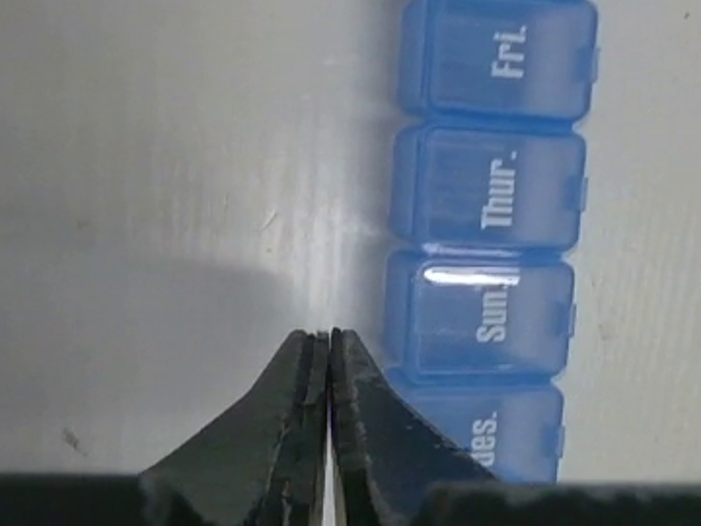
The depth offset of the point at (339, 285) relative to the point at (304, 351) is 2.1 in.
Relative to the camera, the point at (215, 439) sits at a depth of 3.5 in.
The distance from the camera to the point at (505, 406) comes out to 6.7 in.
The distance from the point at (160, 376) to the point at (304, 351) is 2.3 in.
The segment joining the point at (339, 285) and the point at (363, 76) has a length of 1.9 in.
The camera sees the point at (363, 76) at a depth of 6.9 in.
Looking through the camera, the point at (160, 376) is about 6.8 in away.
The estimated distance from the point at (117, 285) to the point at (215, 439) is 3.4 in.
